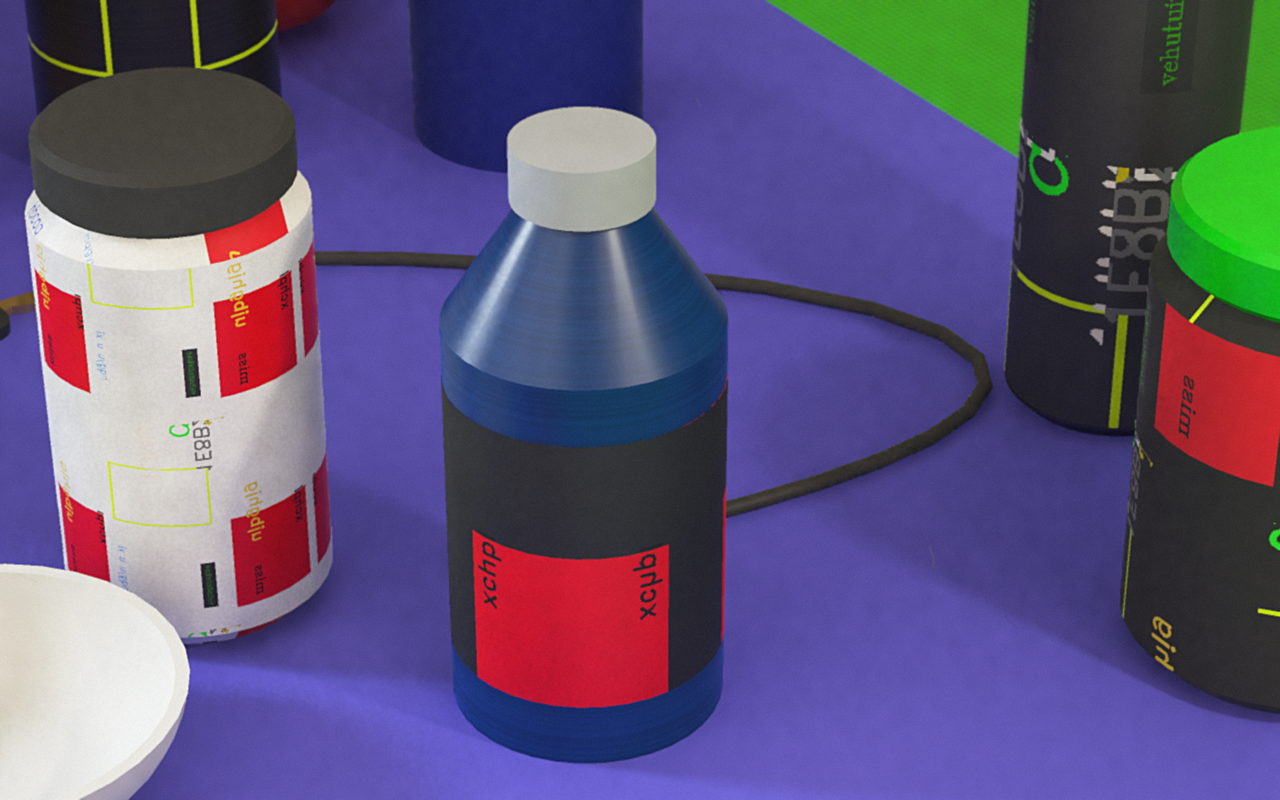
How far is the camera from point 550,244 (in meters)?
0.640

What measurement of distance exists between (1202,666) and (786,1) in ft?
8.071

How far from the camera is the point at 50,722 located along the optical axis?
69.2 centimetres

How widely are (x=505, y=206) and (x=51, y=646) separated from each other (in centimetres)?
25.1

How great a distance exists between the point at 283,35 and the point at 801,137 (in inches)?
6.94

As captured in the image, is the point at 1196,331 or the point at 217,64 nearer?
the point at 1196,331

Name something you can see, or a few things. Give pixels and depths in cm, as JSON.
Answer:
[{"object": "jar", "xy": [182, 345], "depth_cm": 67.7}]

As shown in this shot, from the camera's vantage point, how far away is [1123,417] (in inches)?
31.21

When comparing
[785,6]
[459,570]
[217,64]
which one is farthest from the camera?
[785,6]

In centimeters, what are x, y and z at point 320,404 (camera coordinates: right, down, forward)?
(-7.2, 0.1, 71.7)

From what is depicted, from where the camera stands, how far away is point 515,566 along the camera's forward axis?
66.4cm

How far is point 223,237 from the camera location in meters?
0.673

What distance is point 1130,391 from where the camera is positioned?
78.9 cm

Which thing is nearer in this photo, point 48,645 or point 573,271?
point 573,271

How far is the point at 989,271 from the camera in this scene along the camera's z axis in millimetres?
874

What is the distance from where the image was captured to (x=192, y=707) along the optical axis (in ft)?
2.307

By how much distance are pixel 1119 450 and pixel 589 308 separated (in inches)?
8.08

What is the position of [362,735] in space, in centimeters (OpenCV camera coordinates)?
(-6.0, 7.3, 69.4)
